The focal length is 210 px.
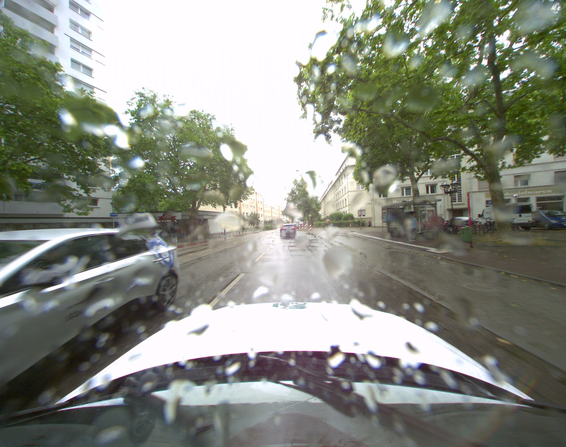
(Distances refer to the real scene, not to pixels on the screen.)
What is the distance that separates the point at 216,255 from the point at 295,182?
56.9m

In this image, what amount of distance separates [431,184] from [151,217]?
148 ft

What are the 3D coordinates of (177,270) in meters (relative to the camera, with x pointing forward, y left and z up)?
(4.09, 2.12, -0.92)

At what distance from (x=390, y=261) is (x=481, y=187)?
34227 millimetres

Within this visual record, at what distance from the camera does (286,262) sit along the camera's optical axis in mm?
8358

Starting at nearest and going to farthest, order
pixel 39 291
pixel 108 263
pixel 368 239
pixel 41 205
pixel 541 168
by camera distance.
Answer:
pixel 39 291
pixel 108 263
pixel 368 239
pixel 41 205
pixel 541 168

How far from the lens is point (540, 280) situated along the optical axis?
4946 mm

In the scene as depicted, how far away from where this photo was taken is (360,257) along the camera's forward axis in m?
9.49

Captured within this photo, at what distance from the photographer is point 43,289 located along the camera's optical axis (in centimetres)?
198

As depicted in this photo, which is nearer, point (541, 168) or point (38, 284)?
point (38, 284)

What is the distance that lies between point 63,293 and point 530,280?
341 inches

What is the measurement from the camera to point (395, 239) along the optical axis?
14881mm

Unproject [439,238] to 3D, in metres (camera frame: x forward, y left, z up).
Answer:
(13.38, -9.61, -1.03)

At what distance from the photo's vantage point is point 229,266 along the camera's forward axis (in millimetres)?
7791

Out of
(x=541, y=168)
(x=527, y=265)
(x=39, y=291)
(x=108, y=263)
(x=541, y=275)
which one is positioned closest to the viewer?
(x=39, y=291)

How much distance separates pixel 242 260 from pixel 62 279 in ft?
22.4

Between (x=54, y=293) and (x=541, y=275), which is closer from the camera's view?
(x=54, y=293)

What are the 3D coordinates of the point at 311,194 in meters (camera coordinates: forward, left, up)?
(63.38, -7.31, 8.26)

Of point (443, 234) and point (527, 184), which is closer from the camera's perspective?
point (443, 234)

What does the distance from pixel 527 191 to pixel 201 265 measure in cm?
4198

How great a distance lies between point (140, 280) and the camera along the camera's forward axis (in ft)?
10.5

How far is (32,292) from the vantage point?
190 cm

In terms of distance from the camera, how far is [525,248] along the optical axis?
836 cm
